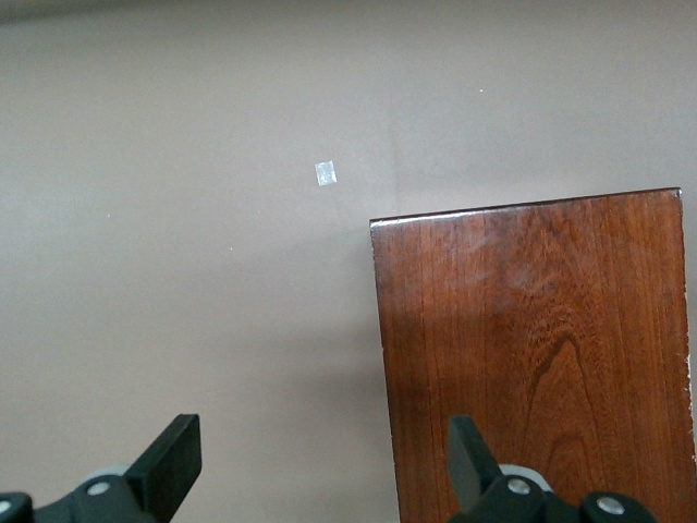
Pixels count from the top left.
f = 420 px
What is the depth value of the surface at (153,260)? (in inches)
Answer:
23.3 in or so.
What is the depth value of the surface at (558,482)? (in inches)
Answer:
14.4 in or so.
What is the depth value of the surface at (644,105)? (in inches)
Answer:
20.9 in or so.
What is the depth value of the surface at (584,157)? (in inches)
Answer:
21.3 in or so.
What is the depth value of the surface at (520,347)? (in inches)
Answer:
14.1 in or so.
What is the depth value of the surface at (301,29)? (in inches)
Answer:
21.9 in or so.
